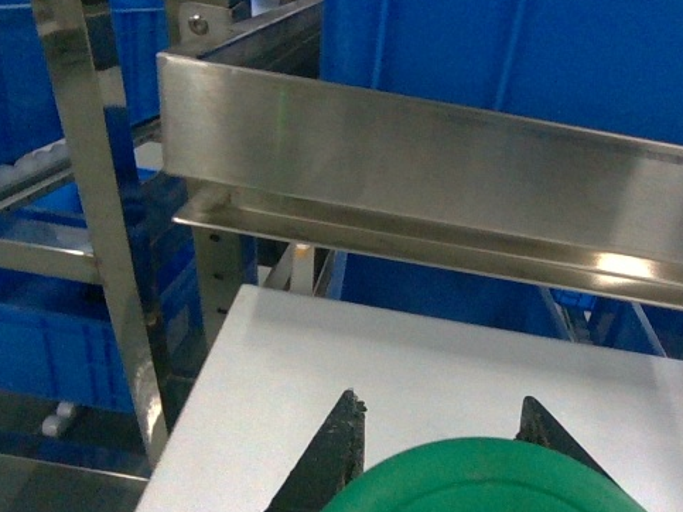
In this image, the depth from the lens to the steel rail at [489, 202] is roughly 32.0 centimeters.
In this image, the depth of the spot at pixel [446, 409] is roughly 37.0 centimeters.
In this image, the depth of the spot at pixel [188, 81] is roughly 31.6 centimeters.
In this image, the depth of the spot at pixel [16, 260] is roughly 58.5 centimeters.
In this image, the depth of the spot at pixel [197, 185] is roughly 36.9 centimeters.
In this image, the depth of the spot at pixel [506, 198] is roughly 31.6 centimeters.
